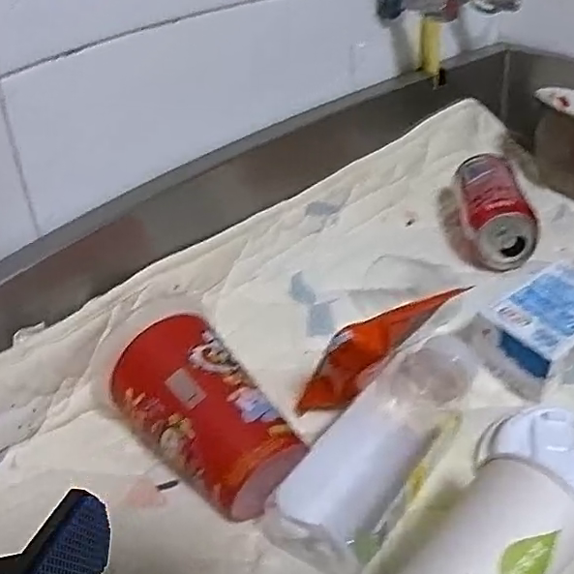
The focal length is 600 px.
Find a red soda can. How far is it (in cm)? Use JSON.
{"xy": [494, 196], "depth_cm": 47.9}
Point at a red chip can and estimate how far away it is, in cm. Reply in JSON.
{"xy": [203, 414], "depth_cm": 29.5}
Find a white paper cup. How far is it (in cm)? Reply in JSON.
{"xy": [484, 545], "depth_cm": 23.8}
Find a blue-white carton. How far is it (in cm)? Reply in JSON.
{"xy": [552, 322], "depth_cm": 38.1}
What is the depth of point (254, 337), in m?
0.433
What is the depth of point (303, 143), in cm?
47.9
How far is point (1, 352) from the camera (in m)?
0.307
